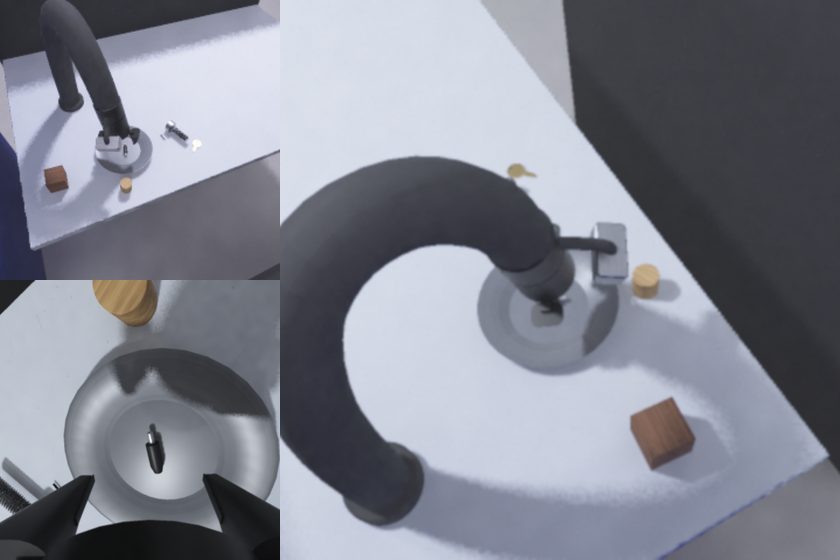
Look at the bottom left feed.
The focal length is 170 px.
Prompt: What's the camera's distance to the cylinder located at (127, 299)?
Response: Approximately 10 cm

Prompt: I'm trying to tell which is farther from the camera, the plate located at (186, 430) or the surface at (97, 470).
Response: The surface at (97, 470)

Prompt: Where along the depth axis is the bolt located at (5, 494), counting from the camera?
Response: Approximately 20 cm

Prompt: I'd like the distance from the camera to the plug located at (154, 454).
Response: Approximately 15 cm

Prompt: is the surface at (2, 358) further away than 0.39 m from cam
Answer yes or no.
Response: No

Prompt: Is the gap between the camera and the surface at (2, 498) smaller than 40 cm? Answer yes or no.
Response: Yes

